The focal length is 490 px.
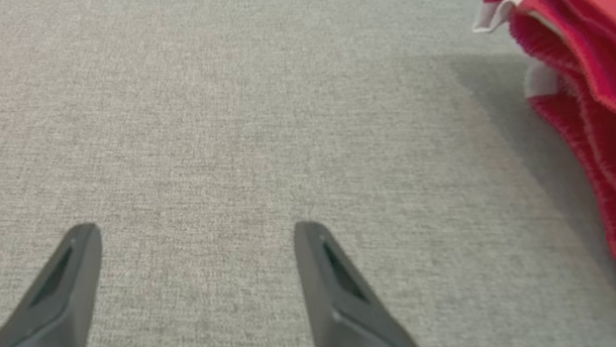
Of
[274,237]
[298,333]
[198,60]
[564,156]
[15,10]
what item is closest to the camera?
[298,333]

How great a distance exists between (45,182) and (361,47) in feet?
0.555

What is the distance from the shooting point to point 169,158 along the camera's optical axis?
0.185 metres

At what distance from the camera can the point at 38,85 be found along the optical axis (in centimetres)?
21.3

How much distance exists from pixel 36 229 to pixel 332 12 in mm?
208

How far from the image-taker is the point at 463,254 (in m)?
0.169

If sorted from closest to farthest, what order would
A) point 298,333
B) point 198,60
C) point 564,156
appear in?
point 298,333
point 564,156
point 198,60

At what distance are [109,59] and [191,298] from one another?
0.485 ft

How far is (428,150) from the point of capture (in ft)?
0.669

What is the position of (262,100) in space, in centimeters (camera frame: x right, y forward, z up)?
(-2.0, 21.8, 3.2)

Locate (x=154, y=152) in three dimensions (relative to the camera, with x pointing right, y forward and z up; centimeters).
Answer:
(-6.1, 18.7, 0.9)

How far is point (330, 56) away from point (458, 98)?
63 mm

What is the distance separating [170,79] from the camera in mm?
225

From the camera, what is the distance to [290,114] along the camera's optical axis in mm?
212

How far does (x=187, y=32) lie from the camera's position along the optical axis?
26.3 centimetres

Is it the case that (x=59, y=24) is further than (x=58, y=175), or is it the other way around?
(x=59, y=24)

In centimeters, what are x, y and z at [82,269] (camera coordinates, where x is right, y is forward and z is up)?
(-4.1, 8.2, -1.7)

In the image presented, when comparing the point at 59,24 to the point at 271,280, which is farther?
the point at 59,24

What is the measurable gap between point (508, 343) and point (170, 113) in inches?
5.87

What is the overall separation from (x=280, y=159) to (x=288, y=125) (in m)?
0.021

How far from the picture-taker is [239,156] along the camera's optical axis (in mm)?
190

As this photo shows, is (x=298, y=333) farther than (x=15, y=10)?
No

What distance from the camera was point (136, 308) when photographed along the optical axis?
0.456ft
